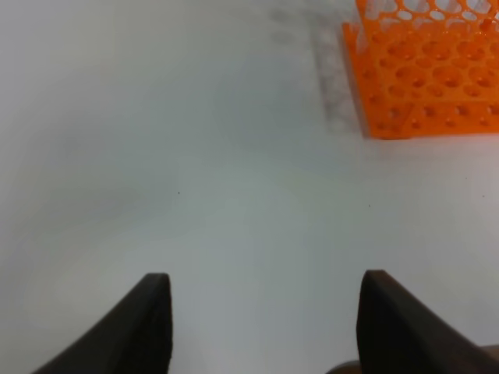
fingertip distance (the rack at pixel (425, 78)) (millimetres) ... 406
